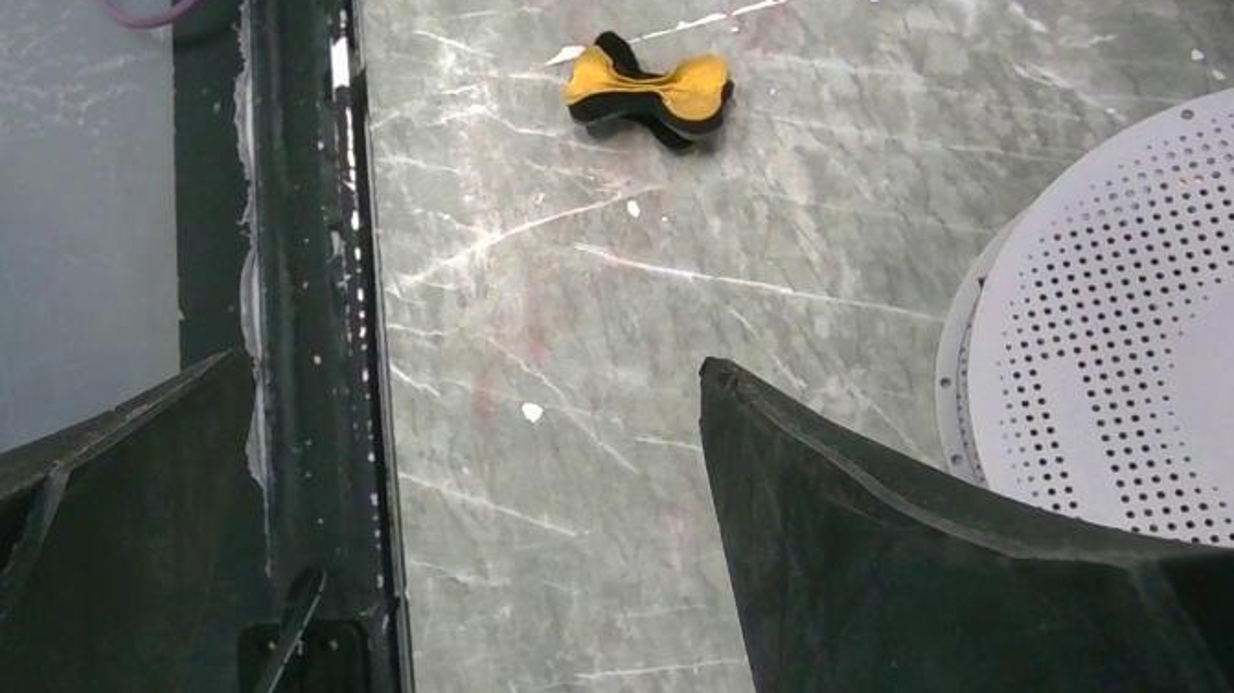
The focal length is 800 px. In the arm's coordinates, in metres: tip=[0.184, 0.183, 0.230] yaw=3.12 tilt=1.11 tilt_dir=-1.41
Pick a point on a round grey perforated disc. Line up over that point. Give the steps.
Round grey perforated disc: pixel (1117, 337)
Spot straight below the gripper: (657, 419)
Gap right in the picture ≈ 0.155 m
Gap up in the picture ≈ 0.021 m
Picture right, in the arm's axes = (cos(yaw), sin(yaw)) = (cos(3.12), sin(3.12)) = (-1.000, 0.022)
Picture up, in the arm's axes = (-sin(yaw), cos(yaw)) = (-0.022, -1.000)
Move = gap right × picture right + gap up × picture up = 0.155 × (-1.000, 0.022) + 0.021 × (-0.022, -1.000) = (-0.155, -0.018) m
Goal = tip + move = (0.184, 0.183) + (-0.155, -0.018) = (0.029, 0.165) m
Length of the move = √((-0.155)² + (-0.018)²) = 0.156 m
Lined up to begin with (within 0.02 m)? 0.156 ≥ 0.02, so no
